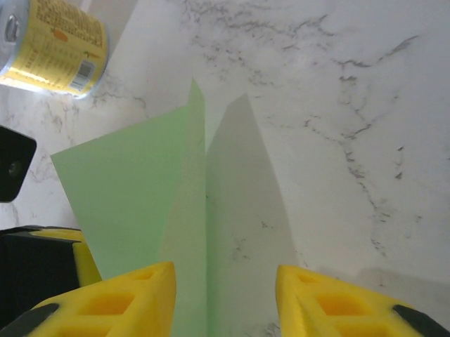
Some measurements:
What's the horizontal offset of the yellow tin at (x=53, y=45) from the tool tip in this view? Tell me briefly.
=> About 129 mm to the left.
How far must the end effector move forward until its tips are level with the yellow tin? Tell me briefly.
=> 152 mm forward.
For the gripper to line up with the yellow tin, what vertical move in the gripper's own frame is needed? Tell me briefly.
=> A correction of 72 mm up.
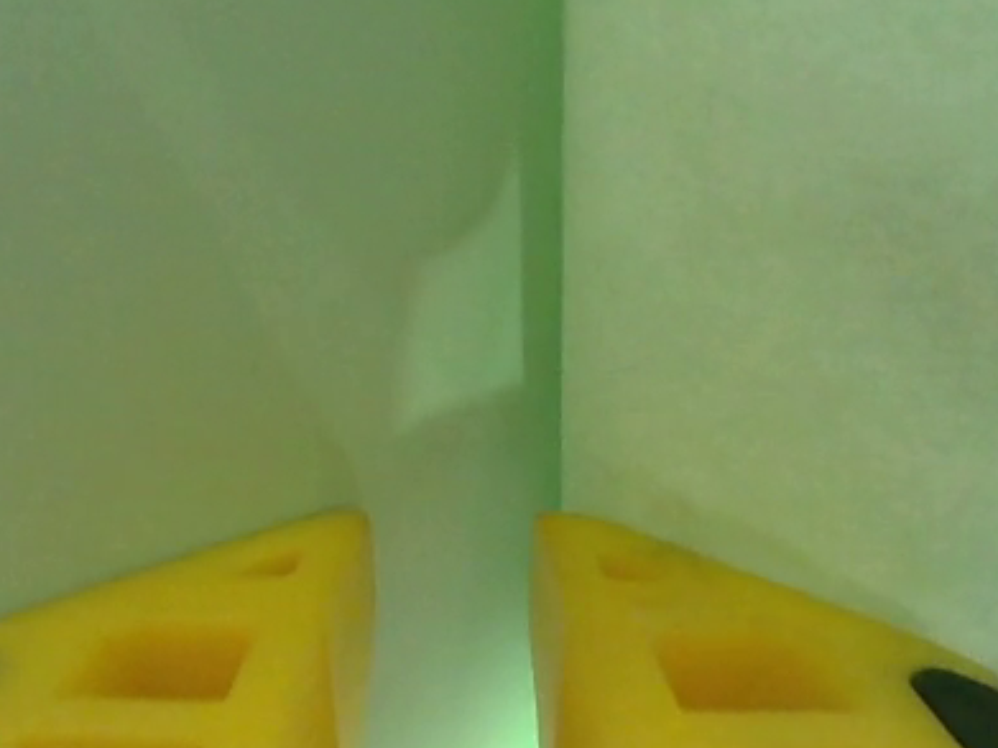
What's the horizontal offset of the paper at (x=869, y=358) from the tool tip in this view? Tell me briefly.
=> About 31 mm to the right.
For the gripper to line up with the paper at (x=869, y=358), what vertical move in the gripper's own frame is needed? Tell me briefly.
=> A correction of 30 mm up.
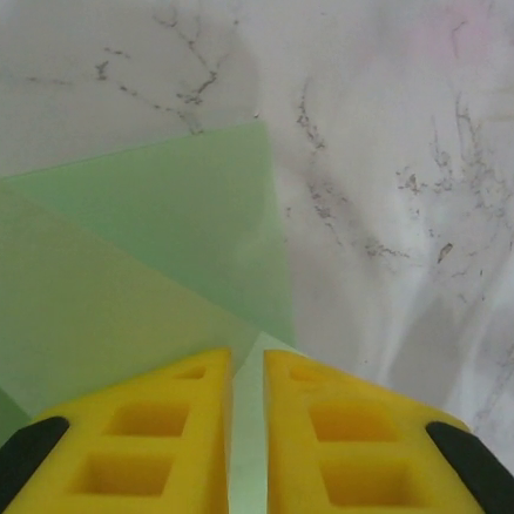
What's the horizontal offset of the green paper at (x=55, y=311) from the tool tip in this view? Tell me briefly.
=> About 31 mm to the left.
For the gripper to line up with the green paper at (x=55, y=311), what vertical move in the gripper's own frame is needed? Tell me briefly.
=> A correction of 26 mm up.
